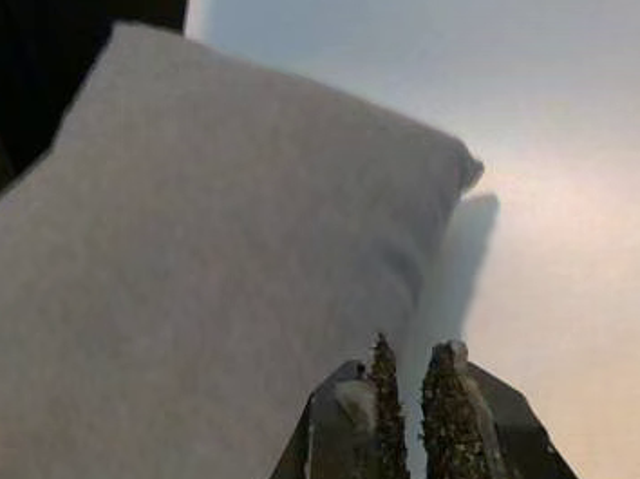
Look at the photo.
Question: Which is closest to the camera between the spot at pixel (499, 18) and the spot at pixel (624, 329)? Answer in JSON.
Answer: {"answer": "spot at pixel (624, 329)"}

Question: Find the distance between the spot at pixel (333, 338) and the camera. In inches, please. Answer in JSON.
Answer: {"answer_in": 12.4}

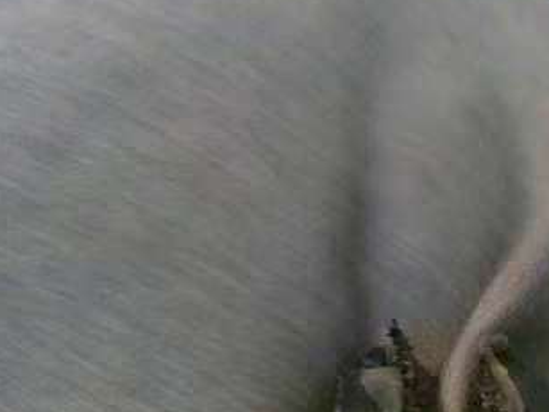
Question: Find the distance between the spot at pixel (186, 76) and the camera. In inches, please. Answer in JSON.
Answer: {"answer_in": 4.5}

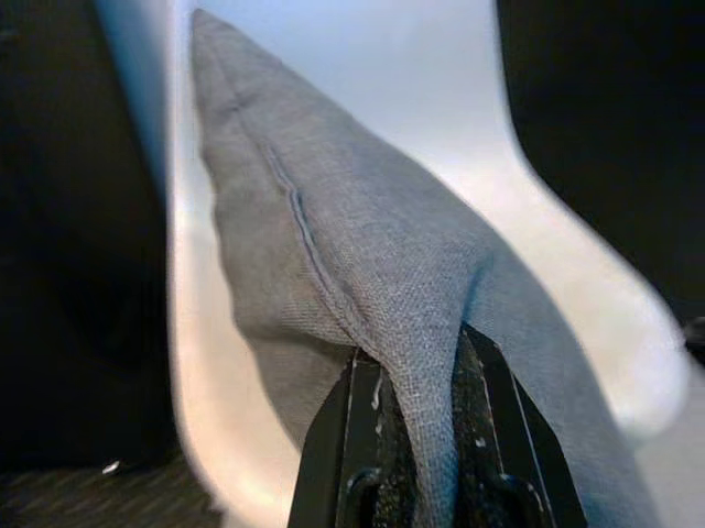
Question: Find the distance between the spot at pixel (368, 164) and the camera. In inches, please. Answer in JSON.
Answer: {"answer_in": 6.8}

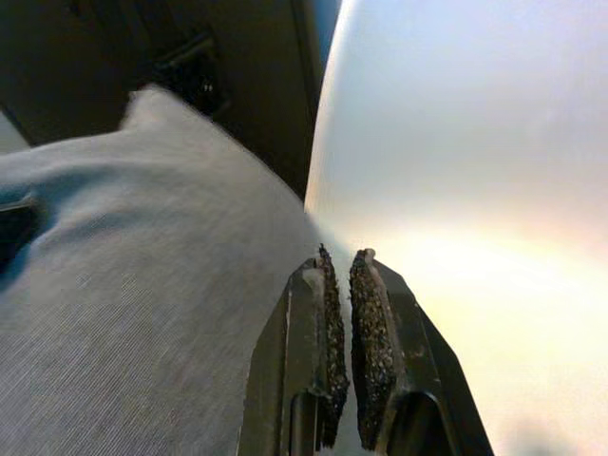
Question: Find the distance between the spot at pixel (136, 385) and the camera. In inches, please. Answer in JSON.
Answer: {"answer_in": 4.7}

